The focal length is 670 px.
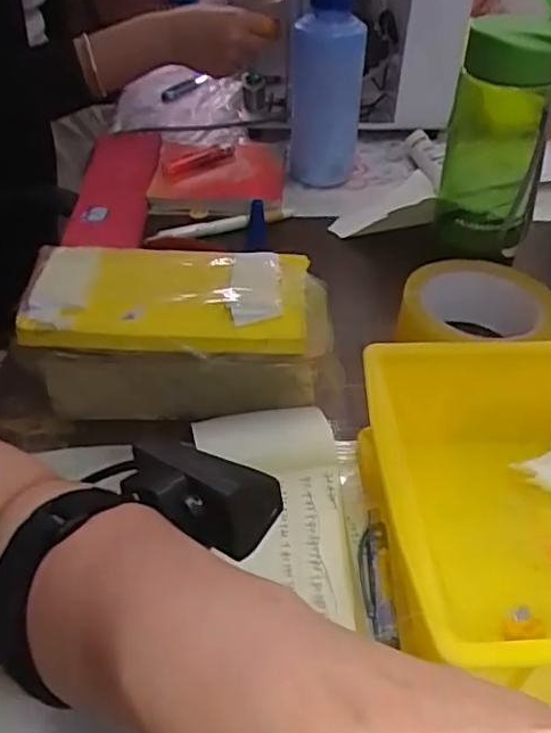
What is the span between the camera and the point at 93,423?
1.363 ft

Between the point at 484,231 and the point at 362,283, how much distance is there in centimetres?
10.8

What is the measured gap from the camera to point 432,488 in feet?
1.28

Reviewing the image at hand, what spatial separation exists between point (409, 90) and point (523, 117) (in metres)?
0.39

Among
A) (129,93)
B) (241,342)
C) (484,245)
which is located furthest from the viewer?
(129,93)

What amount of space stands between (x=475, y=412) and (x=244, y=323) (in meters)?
0.15

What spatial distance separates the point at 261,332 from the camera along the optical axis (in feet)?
1.17

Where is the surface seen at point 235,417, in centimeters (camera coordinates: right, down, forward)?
(-2.4, 3.1, 40.4)

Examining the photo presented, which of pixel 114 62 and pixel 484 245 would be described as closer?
pixel 484 245

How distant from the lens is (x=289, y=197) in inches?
26.46

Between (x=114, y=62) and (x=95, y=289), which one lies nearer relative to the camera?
(x=95, y=289)

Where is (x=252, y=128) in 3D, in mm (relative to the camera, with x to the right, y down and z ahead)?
(-28, -281, 780)

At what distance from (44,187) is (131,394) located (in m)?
0.50

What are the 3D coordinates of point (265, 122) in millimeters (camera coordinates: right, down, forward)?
(-11, -284, 769)

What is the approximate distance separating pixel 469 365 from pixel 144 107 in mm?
675

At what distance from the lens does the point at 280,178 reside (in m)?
0.70

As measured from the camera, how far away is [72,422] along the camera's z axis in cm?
41.5

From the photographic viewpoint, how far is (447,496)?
386 mm

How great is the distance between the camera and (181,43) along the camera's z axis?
67.9 cm

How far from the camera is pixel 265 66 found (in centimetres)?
80.3

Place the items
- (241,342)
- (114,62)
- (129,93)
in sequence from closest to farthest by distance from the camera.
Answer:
(241,342) < (114,62) < (129,93)

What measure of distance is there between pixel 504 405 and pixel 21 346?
0.913 feet

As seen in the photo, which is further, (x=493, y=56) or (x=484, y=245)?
(x=484, y=245)
